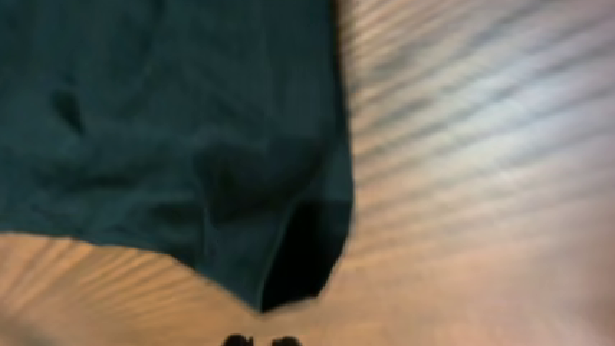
Prompt: Estimate the distance between the camera and the shorts at [92, 104]. No need to be exact.
Response: About 6 inches

Prompt: How far back from the lens is point [10, 183]? No need to be exact.
Response: About 8 inches

Prompt: Give the 3D distance separating the shorts at [92, 104] and point [266, 274]. No need to be exact.
Response: About 3 inches

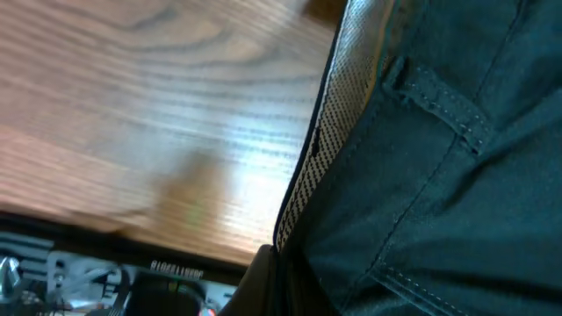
Prompt: Estimate the distance between the camera and point [539, 127]. No need to be exact.
Response: About 8 inches

Prompt: How far back from the lens is point [439, 207]? No need to be exact.
Response: About 8 inches

Prompt: Give the 3D distance separating point [487, 60] and point [504, 90]. No need to be exact.
Response: About 1 inch

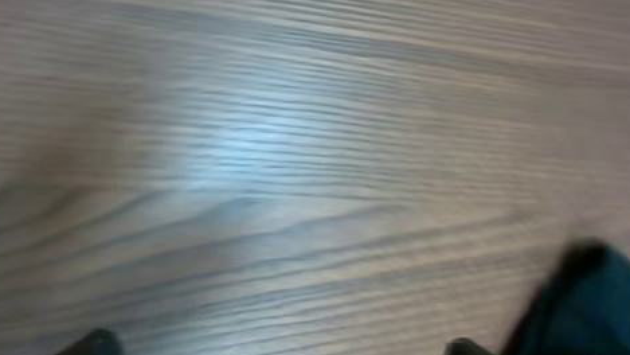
Prompt: Estimate the distance between the camera and point [315, 141]. No need to be exact.
Response: About 9 inches

Prompt: How far back from the lens is point [300, 237]? No need to be exact.
Response: About 9 inches

Prompt: Give the 3D distance separating point [296, 7] and the shorts at [625, 326]. No need to be exact.
Response: About 12 inches

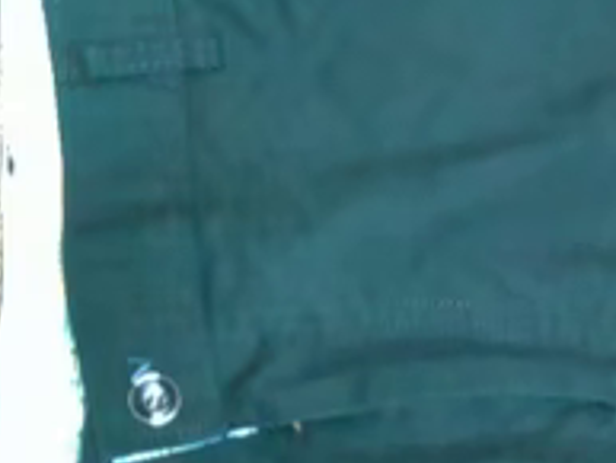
Prompt: Estimate the distance between the camera and point [327, 349]. No need to be exact.
Response: About 14 inches

Prompt: How far back from the lens is point [502, 442]? No need to be exact.
Response: About 14 inches

Prompt: Give the 3D distance separating point [209, 327] and point [419, 461]. No need to be exact.
Response: About 3 inches

